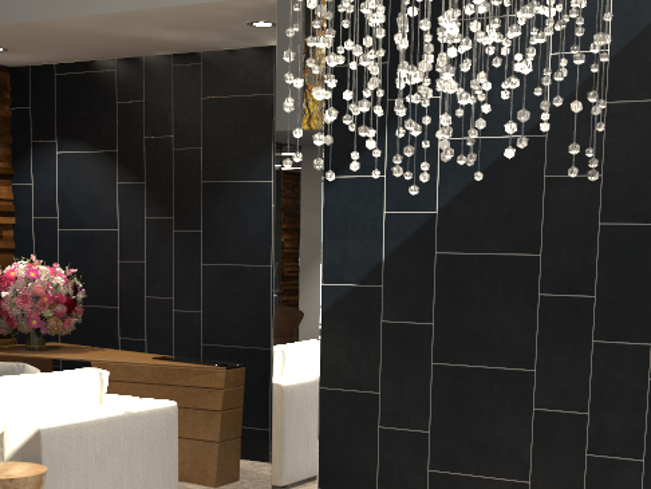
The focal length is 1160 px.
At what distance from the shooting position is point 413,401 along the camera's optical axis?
5.94 metres

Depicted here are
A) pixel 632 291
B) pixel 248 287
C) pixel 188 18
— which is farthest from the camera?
pixel 248 287

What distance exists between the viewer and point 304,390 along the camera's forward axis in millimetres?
6265

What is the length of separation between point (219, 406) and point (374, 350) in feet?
4.85

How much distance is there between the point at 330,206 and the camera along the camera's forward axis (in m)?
6.20

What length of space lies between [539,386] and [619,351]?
1.41 ft

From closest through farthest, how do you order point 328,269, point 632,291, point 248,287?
point 632,291 → point 328,269 → point 248,287

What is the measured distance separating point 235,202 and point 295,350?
6.58ft

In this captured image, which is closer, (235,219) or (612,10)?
(612,10)

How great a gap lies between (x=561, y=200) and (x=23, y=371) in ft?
9.58

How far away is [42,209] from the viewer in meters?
8.93

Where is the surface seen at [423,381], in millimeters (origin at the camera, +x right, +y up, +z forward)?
(507, -702, 5914)

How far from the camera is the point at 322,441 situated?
6206 mm

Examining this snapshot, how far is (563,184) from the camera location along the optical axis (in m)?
5.58

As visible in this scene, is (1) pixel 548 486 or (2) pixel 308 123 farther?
(2) pixel 308 123

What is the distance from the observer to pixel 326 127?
20.4ft

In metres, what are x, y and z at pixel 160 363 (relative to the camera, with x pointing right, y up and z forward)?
(-1.06, -0.76, 7.35)

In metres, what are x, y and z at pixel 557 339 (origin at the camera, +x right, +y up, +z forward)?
(1.12, -0.46, 5.57)

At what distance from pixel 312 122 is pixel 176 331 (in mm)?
2596

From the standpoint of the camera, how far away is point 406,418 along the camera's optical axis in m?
5.96

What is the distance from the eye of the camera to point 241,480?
23.9ft

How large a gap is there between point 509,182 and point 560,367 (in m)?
0.93

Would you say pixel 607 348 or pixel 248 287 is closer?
pixel 607 348
